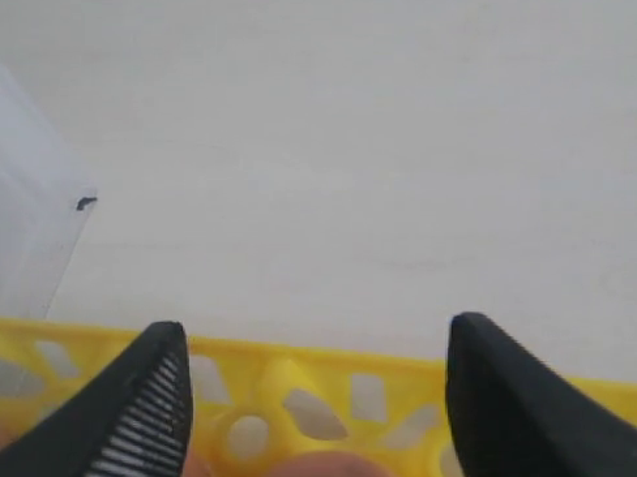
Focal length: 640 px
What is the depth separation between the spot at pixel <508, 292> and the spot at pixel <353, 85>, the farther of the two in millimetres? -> 58
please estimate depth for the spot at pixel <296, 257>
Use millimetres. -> 231
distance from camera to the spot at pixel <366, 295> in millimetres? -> 219
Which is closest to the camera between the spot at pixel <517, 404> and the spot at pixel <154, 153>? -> spot at pixel <517, 404>
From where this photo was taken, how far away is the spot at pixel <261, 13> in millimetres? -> 304
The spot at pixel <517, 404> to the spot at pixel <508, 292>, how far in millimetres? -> 132
